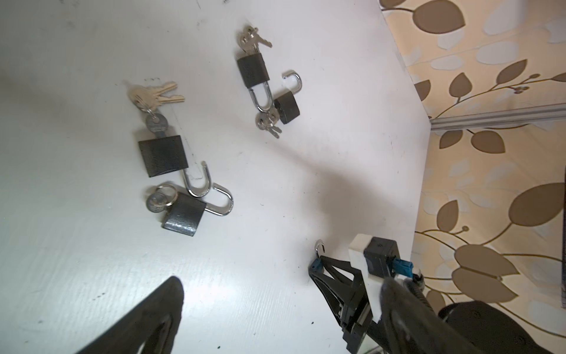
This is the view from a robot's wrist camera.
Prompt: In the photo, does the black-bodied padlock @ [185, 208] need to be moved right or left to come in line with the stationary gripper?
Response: right

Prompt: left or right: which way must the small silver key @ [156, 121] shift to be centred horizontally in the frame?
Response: right

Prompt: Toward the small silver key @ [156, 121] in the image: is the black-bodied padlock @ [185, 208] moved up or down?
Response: up

